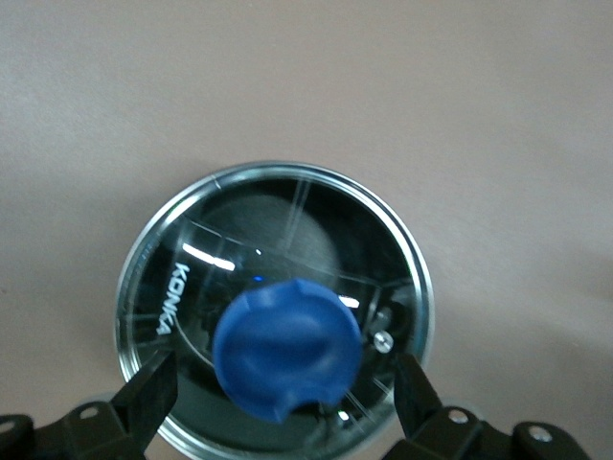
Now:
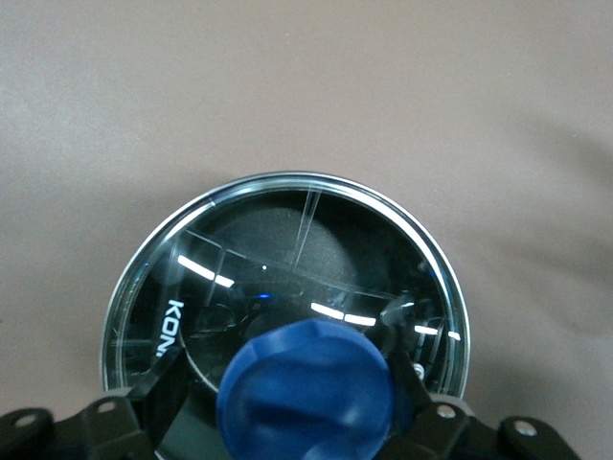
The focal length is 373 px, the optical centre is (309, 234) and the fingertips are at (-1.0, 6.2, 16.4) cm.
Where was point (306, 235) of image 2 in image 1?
[297, 223]
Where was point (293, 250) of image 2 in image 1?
[284, 237]
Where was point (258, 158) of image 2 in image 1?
[245, 149]
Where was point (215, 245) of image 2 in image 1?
[214, 229]
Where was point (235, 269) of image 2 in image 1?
[231, 253]
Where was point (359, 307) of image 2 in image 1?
[340, 289]
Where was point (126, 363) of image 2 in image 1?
[137, 334]
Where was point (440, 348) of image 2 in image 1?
[407, 323]
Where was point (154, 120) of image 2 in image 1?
[151, 111]
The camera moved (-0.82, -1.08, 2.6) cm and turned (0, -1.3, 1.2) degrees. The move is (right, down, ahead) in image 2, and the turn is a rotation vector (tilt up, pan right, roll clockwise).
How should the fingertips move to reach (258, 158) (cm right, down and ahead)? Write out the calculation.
In image 1: (245, 149)
Lens distortion: small
Corrected for the turn = (245, 149) rotated by (0, 1.3, -1.2) degrees = (252, 151)
Disparity in y = 151 - 158 = -7 px, too small to triangulate
Depth by eye ≈ 25.0 cm
Right of the camera = (x - centre x) * depth / focal length = (258 - 309) * 25.0 / 373 = -3.4 cm
Down from the camera = (y - centre y) * depth / focal length = (158 - 234) * 25.0 / 373 = -5.1 cm
Offset = (right, down, depth) - fingertips = (-3.4, -5.1, 25.0) - (-1.0, 6.2, 16.4) = (-2.4, -11.3, 8.6) cm
Between the fingers? no
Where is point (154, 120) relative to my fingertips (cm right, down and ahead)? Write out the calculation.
In image 1: (151, 111)
Lens distortion: small
Corrected for the turn = (151, 111) rotated by (0, 1.3, -1.2) degrees = (158, 115)
Disparity in y = 115 - 120 = -5 px, too small to triangulate
Depth by eye ≈ 24.1 cm
Right of the camera = (x - centre x) * depth / focal length = (154 - 309) * 24.1 / 373 = -10.0 cm
Down from the camera = (y - centre y) * depth / focal length = (120 - 234) * 24.1 / 373 = -7.4 cm
Offset = (right, down, depth) - fingertips = (-10.0, -7.4, 24.1) - (-1.0, 6.2, 16.4) = (-9.0, -13.6, 7.7) cm
Between the fingers? no
